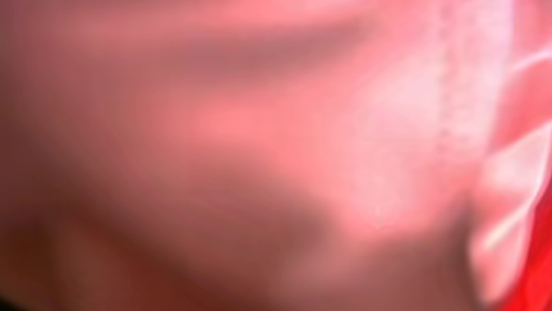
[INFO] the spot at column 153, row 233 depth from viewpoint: 78mm
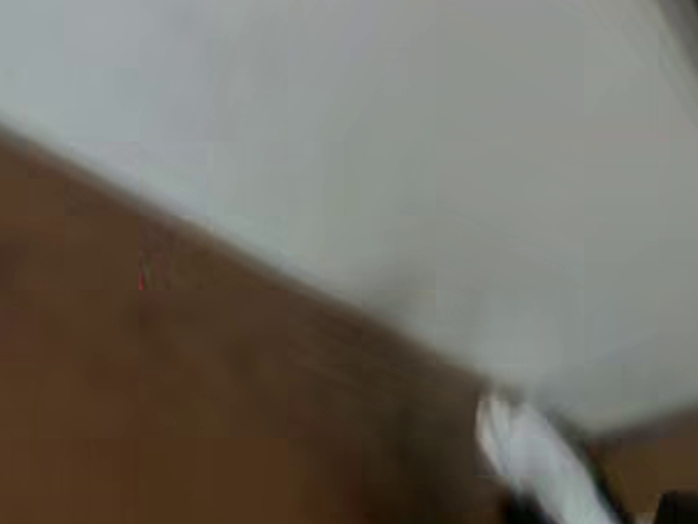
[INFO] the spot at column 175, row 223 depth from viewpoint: 586mm
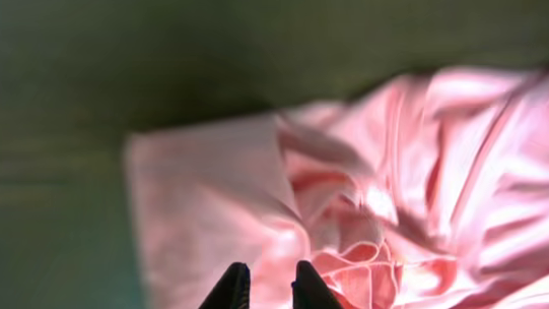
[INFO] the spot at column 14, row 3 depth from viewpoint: 217mm
